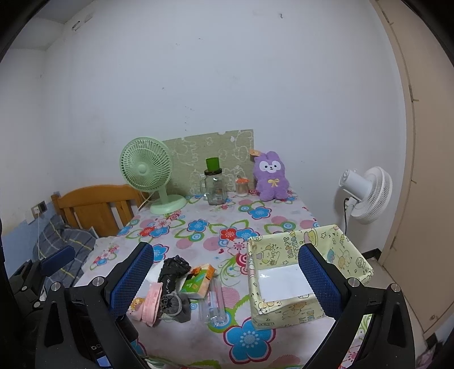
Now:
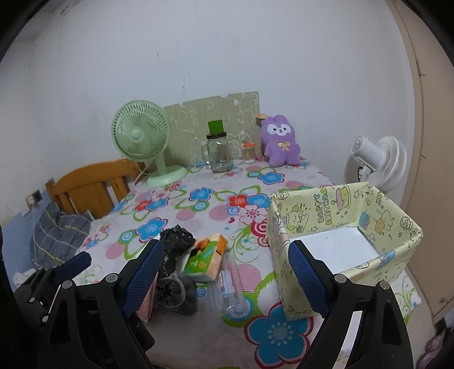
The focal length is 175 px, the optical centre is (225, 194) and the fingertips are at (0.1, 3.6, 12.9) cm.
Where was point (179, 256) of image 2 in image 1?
[178, 278]
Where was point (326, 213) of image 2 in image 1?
[295, 250]
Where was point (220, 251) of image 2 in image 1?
[209, 277]
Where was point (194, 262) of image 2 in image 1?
[189, 284]
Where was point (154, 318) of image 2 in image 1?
[157, 323]
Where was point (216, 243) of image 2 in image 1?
[206, 271]
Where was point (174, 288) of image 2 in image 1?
[174, 301]
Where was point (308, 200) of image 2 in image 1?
[278, 241]
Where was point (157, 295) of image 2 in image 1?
[161, 306]
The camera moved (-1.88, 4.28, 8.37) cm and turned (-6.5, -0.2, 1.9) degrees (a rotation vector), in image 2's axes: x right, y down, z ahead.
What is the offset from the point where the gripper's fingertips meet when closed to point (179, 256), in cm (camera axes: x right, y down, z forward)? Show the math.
Same point in image 1: (178, 278)
Lens distortion: too large to triangulate
Estimated depth ≈ 27.6 cm
Right of the camera ≈ -7.8 cm
Down from the camera ≈ 10.4 cm
Offset = (right, down, depth) - fingertips = (-7.8, 10.4, 27.6) - (0.1, 3.6, 12.9) = (-7.9, 6.8, 14.7) cm
Between the fingers? no
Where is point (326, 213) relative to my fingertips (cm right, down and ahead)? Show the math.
Same point in image 1: (295, 250)
Lens distortion: too large to triangulate
Estimated depth ≈ 26.1 cm
Right of the camera ≈ 17.0 cm
Down from the camera ≈ 3.1 cm
Offset = (right, down, depth) - fingertips = (17.0, 3.1, 26.1) - (0.1, 3.6, 12.9) = (16.9, -0.5, 13.2) cm
Between the fingers? no
